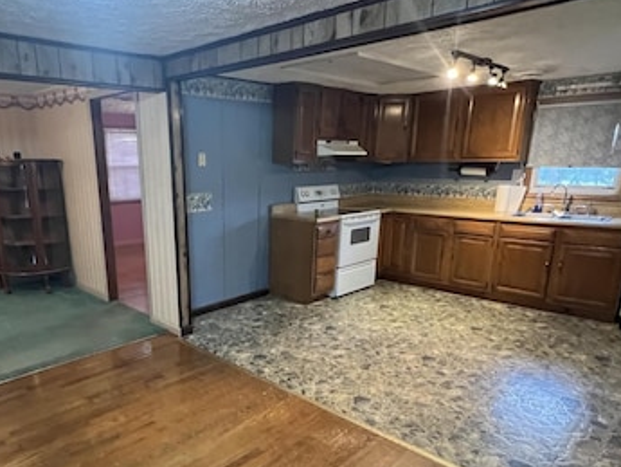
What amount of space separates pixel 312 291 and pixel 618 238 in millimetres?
2725

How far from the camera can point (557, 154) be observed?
534 cm

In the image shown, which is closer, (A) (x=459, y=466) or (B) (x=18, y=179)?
(A) (x=459, y=466)

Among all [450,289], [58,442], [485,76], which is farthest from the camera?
[450,289]

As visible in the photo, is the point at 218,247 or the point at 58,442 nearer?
the point at 58,442

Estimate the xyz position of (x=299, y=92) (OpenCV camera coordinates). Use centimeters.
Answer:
(-17, -137, 490)

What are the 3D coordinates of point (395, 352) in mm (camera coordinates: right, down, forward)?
(649, 980, 3795)

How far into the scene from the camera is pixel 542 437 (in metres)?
2.73

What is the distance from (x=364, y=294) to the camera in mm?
5378

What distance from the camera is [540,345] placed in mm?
4123

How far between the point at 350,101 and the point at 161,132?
2476mm

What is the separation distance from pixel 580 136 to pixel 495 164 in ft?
2.62

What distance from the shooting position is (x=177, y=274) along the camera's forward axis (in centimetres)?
393

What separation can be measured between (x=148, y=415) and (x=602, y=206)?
188 inches

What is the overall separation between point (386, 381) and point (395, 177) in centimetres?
371

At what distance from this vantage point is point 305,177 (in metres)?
5.63

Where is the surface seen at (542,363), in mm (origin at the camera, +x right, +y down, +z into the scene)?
(1723, 1018, 3754)

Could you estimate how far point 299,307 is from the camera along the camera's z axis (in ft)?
15.9

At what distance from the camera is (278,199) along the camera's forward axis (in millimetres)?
5254

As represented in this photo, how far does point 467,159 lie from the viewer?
221 inches

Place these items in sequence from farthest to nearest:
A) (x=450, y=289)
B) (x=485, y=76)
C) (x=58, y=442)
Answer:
(x=450, y=289), (x=485, y=76), (x=58, y=442)

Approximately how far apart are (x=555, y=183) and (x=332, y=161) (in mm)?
2340

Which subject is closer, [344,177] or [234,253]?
[234,253]
